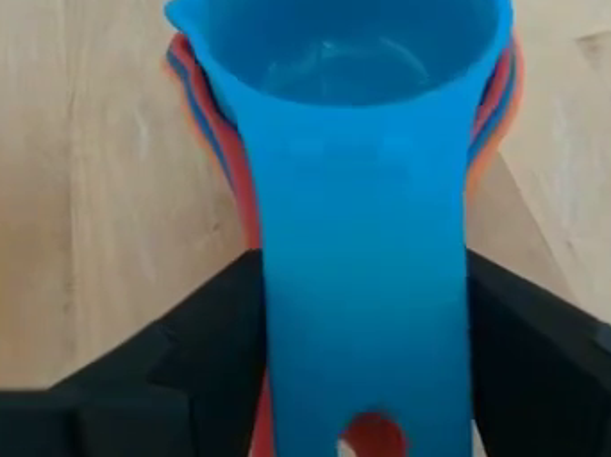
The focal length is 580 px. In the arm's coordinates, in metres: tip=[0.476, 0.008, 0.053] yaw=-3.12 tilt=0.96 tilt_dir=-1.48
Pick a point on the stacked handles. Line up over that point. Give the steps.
Stacked handles: pixel (359, 366)
Going straight down, the gripper lands at: (353, 271)
Offset right in the image ≈ 0.001 m
Offset up in the image ≈ -0.022 m
Image right, in the arm's axes = (cos(yaw), sin(yaw)) = (cos(-3.12), sin(-3.12)) = (-1.000, -0.022)
Image up, in the arm's axes = (-sin(yaw), cos(yaw)) = (0.022, -1.000)
Move = offset right × image right + offset up × image up = 0.001 × (-1.000, -0.022) + (-0.022) × (0.022, -1.000) = (-0.001, 0.022) m
Target = tip + move = (0.476, 0.008) + (-0.001, 0.022) = (0.475, 0.030) m
Length of the move = √((-0.001)² + 0.022²) = 0.022 m
Lined up already (within 0.02 m)? 0.022 ≥ 0.02, so no
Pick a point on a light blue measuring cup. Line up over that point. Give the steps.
Light blue measuring cup: pixel (338, 45)
Going straight down, the gripper lands at: (353, 271)
Offset right in the image ≈ 0.000 m
Offset up in the image ≈ 0.059 m
Image right, in the arm's axes = (cos(yaw), sin(yaw)) = (cos(-3.12), sin(-3.12)) = (-1.000, -0.022)
Image up, in the arm's axes = (-sin(yaw), cos(yaw)) = (0.022, -1.000)
Move = offset right × image right + offset up × image up = 0.000 × (-1.000, -0.022) + 0.059 × (0.022, -1.000) = (0.001, -0.059) m
Target = tip + move = (0.476, 0.008) + (0.001, -0.059) = (0.477, -0.051) m
Length of the move = √(0.001² + (-0.059)²) = 0.059 m
Lined up already (within 0.02 m)? 0.059 ≥ 0.02, so no
